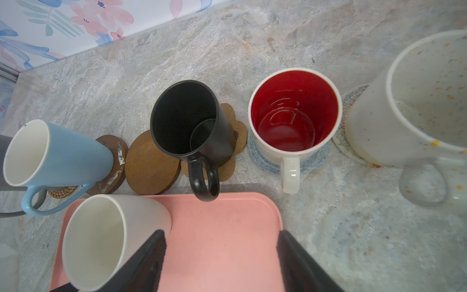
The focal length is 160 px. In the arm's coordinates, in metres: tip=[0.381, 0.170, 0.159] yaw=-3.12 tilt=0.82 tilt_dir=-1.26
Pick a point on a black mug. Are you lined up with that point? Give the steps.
Black mug: pixel (186, 118)
Where the gripper would land if lowered straight down: (249, 217)
Gap right in the image ≈ -0.078 m
Gap up in the image ≈ 0.128 m
Image right, in the arm's axes = (cos(yaw), sin(yaw)) = (cos(-3.12), sin(-3.12)) = (-1.000, -0.022)
Image up, in the arm's axes = (-sin(yaw), cos(yaw)) = (0.022, -1.000)
Move = gap right × image right + gap up × image up = -0.078 × (-1.000, -0.022) + 0.128 × (0.022, -1.000) = (0.081, -0.126) m
Goal = tip + move = (0.381, 0.170) + (0.081, -0.126) = (0.462, 0.044) m
Distance to move = √(0.081² + (-0.126)²) = 0.150 m
Lined up (within 0.02 m)? 0.150 ≥ 0.02, so no
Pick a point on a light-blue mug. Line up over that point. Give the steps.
Light-blue mug: pixel (58, 154)
Where the gripper would land if lowered straight down: (249, 217)
Gap right in the image ≈ -0.229 m
Gap up in the image ≈ 0.075 m
Image right, in the arm's axes = (cos(yaw), sin(yaw)) = (cos(-3.12), sin(-3.12)) = (-1.000, -0.022)
Image up, in the arm's axes = (-sin(yaw), cos(yaw)) = (0.022, -1.000)
Move = gap right × image right + gap up × image up = -0.229 × (-1.000, -0.022) + 0.075 × (0.022, -1.000) = (0.231, -0.070) m
Goal = tip + move = (0.381, 0.170) + (0.231, -0.070) = (0.612, 0.100) m
Distance to move = √(0.231² + (-0.070)²) = 0.241 m
Lined up already (within 0.02 m)? 0.241 ≥ 0.02, so no
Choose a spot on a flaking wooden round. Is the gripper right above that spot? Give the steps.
Flaking wooden round: pixel (118, 162)
Where the gripper would land if lowered straight down: (249, 217)
Gap right in the image ≈ -0.228 m
Gap up in the image ≈ 0.084 m
Image right, in the arm's axes = (cos(yaw), sin(yaw)) = (cos(-3.12), sin(-3.12)) = (-1.000, -0.022)
Image up, in the arm's axes = (-sin(yaw), cos(yaw)) = (0.022, -1.000)
Move = gap right × image right + gap up × image up = -0.228 × (-1.000, -0.022) + 0.084 × (0.022, -1.000) = (0.230, -0.079) m
Goal = tip + move = (0.381, 0.170) + (0.230, -0.079) = (0.611, 0.091) m
Distance to move = √(0.230² + (-0.079)²) = 0.243 m
Lined up (within 0.02 m)? 0.243 ≥ 0.02, so no
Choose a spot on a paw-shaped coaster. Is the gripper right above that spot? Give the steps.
Paw-shaped coaster: pixel (240, 134)
Where the gripper would land if lowered straight down: (249, 217)
Gap right in the image ≈ -0.007 m
Gap up in the image ≈ 0.112 m
Image right, in the arm's axes = (cos(yaw), sin(yaw)) = (cos(-3.12), sin(-3.12)) = (-1.000, -0.022)
Image up, in the arm's axes = (-sin(yaw), cos(yaw)) = (0.022, -1.000)
Move = gap right × image right + gap up × image up = -0.007 × (-1.000, -0.022) + 0.112 × (0.022, -1.000) = (0.009, -0.112) m
Goal = tip + move = (0.381, 0.170) + (0.009, -0.112) = (0.390, 0.058) m
Distance to move = √(0.009² + (-0.112)²) = 0.112 m
Lined up (within 0.02 m)? 0.112 ≥ 0.02, so no
